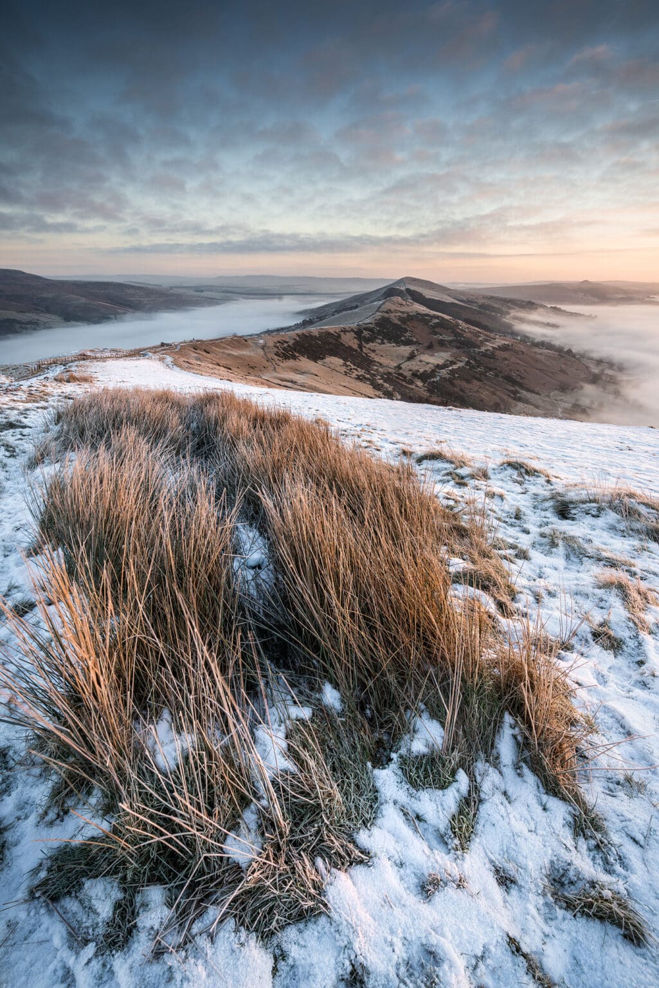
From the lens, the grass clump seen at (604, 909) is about 110.0cm away.
